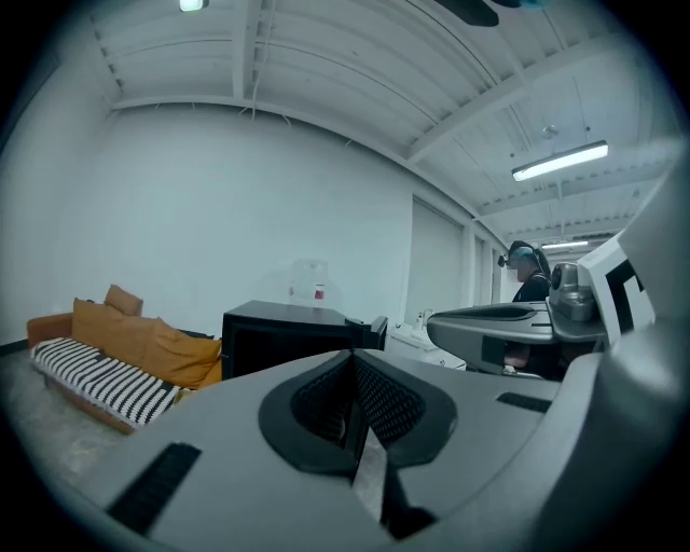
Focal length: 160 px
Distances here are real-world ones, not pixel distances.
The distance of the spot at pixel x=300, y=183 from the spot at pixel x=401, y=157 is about 1.11 metres.
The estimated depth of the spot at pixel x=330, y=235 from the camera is 1.37 metres.
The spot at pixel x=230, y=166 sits 1.04 metres from the camera.
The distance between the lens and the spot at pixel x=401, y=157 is 1.48 metres.
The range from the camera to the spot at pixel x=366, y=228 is 1.52 metres.
